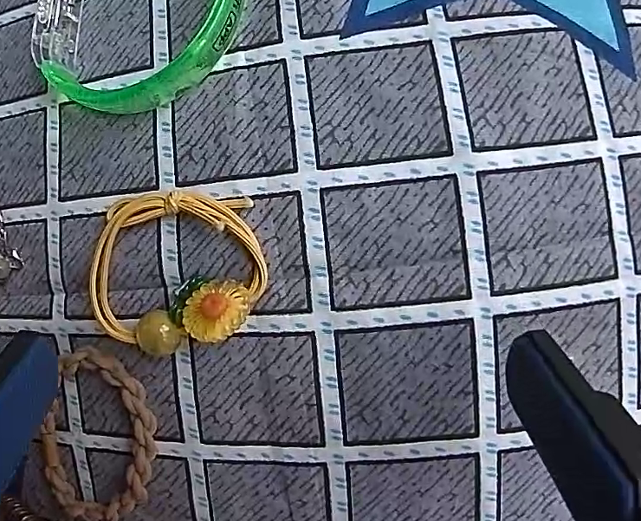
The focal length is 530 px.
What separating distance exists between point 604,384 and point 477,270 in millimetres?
51

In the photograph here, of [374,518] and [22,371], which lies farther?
[374,518]

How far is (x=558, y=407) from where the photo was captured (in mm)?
89

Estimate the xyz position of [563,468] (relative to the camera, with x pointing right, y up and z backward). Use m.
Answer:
(0.045, -0.040, -0.086)

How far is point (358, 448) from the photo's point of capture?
14.4 centimetres

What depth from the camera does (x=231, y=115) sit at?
148mm

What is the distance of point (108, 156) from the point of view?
0.510 ft

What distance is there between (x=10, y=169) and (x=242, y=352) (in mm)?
103

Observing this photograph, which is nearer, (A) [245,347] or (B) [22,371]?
(B) [22,371]

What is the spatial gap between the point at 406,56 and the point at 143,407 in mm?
127

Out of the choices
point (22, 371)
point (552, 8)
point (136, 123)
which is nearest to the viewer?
point (22, 371)

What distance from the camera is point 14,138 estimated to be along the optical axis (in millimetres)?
162

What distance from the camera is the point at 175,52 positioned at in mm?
152

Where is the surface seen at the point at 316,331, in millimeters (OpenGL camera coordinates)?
(-1, -19, -145)

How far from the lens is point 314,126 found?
0.476 ft

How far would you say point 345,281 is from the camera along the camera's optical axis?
144 mm

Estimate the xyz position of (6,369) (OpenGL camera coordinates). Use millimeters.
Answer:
(-58, -23, -87)

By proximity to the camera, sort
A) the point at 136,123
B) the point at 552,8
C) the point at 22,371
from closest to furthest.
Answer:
the point at 22,371
the point at 552,8
the point at 136,123

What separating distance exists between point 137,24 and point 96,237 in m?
0.071

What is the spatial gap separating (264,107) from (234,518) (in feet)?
0.407

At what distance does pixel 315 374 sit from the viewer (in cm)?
14.5

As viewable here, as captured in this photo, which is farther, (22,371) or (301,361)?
(301,361)

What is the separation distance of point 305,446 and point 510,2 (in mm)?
140
